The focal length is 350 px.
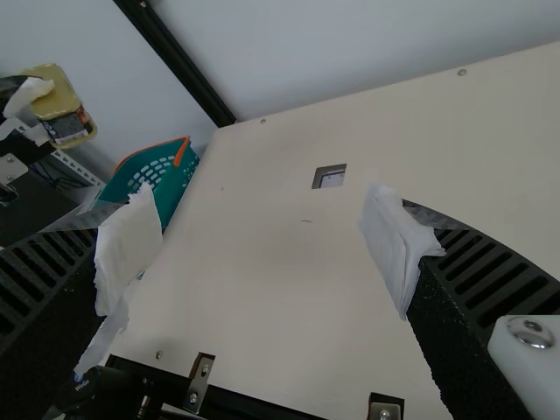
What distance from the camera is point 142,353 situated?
2.008 feet

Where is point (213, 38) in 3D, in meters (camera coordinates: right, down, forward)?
(-0.146, -0.375, 0.746)

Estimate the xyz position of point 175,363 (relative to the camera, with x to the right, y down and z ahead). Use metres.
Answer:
(-0.174, 0.254, 0.563)

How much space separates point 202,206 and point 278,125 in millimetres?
258

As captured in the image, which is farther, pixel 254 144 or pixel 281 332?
pixel 254 144

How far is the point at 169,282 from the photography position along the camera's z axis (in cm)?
68.6

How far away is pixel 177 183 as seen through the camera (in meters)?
0.83

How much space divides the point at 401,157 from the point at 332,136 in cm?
16.5

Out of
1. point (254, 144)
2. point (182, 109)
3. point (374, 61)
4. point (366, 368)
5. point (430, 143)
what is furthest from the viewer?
point (182, 109)

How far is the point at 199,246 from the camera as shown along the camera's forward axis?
27.57 inches

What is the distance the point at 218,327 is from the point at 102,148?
39.53 inches

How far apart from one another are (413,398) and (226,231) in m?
0.43

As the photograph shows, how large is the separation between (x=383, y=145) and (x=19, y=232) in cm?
115.0

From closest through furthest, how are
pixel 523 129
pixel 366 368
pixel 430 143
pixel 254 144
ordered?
pixel 366 368, pixel 523 129, pixel 430 143, pixel 254 144

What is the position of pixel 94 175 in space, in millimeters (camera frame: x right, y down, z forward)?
(-775, -143, 1423)

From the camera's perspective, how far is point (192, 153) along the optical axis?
2.939ft

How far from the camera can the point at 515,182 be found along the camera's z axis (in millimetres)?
458

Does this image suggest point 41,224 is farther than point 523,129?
Yes

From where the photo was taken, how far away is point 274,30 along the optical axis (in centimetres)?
69.6

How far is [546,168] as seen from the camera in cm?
44.8

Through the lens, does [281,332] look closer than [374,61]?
Yes

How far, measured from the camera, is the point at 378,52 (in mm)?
678

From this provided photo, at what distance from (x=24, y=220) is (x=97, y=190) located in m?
0.25
